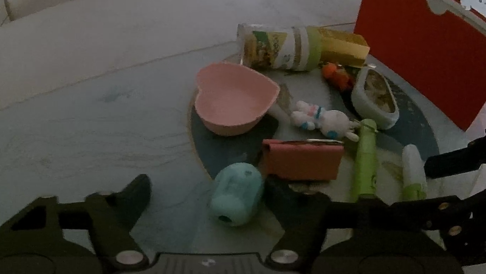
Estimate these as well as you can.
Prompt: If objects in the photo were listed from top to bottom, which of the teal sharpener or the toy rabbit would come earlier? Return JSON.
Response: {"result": "the toy rabbit"}

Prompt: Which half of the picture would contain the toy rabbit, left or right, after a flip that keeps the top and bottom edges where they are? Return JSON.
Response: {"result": "left"}

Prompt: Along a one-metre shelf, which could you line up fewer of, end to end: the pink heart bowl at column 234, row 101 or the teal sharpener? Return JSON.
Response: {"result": "the pink heart bowl"}

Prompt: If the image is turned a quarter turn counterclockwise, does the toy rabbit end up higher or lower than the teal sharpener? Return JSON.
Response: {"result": "higher"}

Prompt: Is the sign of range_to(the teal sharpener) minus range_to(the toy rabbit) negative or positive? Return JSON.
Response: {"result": "negative"}

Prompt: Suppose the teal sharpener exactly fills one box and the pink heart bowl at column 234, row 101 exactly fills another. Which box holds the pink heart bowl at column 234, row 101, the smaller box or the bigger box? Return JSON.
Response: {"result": "the bigger box"}

